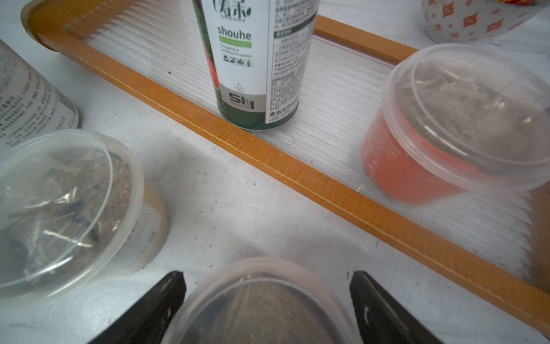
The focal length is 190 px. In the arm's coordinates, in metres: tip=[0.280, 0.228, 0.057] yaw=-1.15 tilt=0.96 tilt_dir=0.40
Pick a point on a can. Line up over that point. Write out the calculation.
Can: pixel (256, 36)
Going straight down, the gripper lands at: (267, 282)
Offset right in the picture ≈ -0.009 m
Offset up in the picture ≈ 0.105 m
Picture right, in the arm's axes = (cos(yaw), sin(yaw)) = (cos(-1.15), sin(-1.15)) = (0.408, -0.913)
Picture up, in the arm's axes = (-sin(yaw), cos(yaw)) = (0.913, 0.408)
Move = offset right · picture right + offset up · picture up = -0.009 · (0.408, -0.913) + 0.105 · (0.913, 0.408) = (0.092, 0.051) m
Target = tip + move = (0.280, 0.228) + (0.092, 0.051) = (0.372, 0.279) m
Distance to move = √(0.092² + 0.051²) = 0.105 m
Lined up before moving (within 0.02 m)? 0.105 ≥ 0.02, so no
